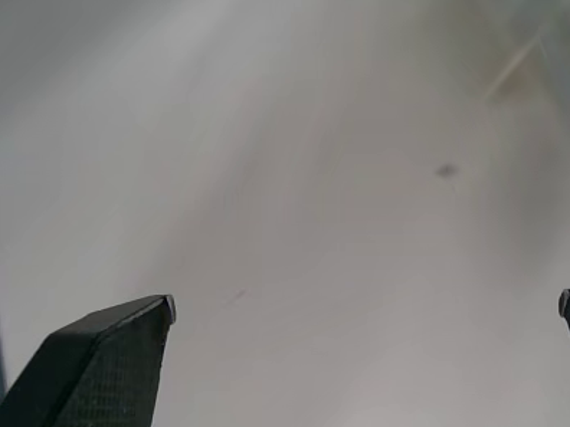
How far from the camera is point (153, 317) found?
0.315 ft

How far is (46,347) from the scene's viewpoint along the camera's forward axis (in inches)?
2.98

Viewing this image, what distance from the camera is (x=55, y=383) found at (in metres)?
0.07

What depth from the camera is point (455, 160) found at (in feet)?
0.66
